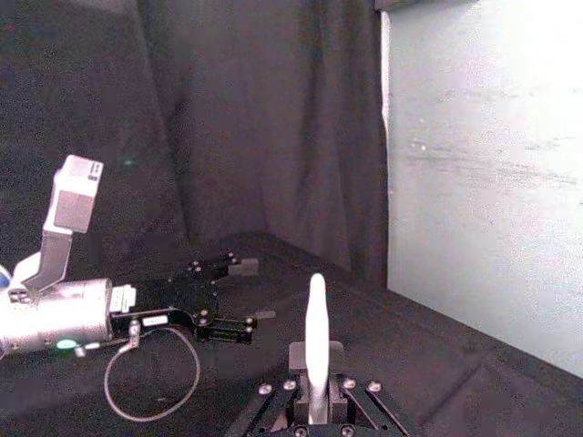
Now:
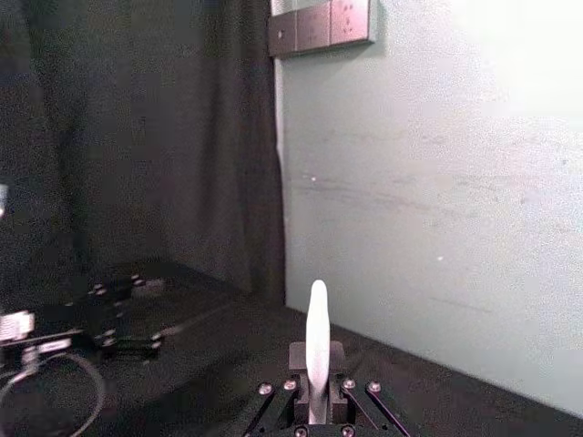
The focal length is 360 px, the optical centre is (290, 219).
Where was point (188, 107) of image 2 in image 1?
[286, 75]
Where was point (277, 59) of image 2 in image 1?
[384, 12]
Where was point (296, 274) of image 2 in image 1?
[400, 254]
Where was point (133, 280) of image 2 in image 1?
[230, 258]
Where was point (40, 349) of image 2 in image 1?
[142, 322]
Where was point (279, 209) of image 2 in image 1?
[382, 182]
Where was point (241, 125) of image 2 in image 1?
[342, 90]
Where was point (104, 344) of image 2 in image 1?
[199, 324]
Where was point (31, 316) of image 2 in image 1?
[134, 290]
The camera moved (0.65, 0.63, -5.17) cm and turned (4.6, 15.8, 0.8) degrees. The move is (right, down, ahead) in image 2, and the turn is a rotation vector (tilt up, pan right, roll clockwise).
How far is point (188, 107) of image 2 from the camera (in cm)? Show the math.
Match in image 1: (286, 75)
Lens distortion: small
With the camera's turn undone = (286, 75) rotated by (-4.6, -15.8, -0.8) degrees = (183, 103)
Parallax in x = 183 − 188 = -5 px, too small to triangulate
Depth ≈ 83.6 cm
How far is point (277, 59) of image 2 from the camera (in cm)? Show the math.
Match in image 1: (384, 12)
Lens distortion: small
With the camera's turn undone = (384, 12) rotated by (-4.6, -15.8, -0.8) degrees = (278, 54)
Parallax in y = 54 − 59 = -5 px, too small to triangulate
Depth ≈ 89.7 cm
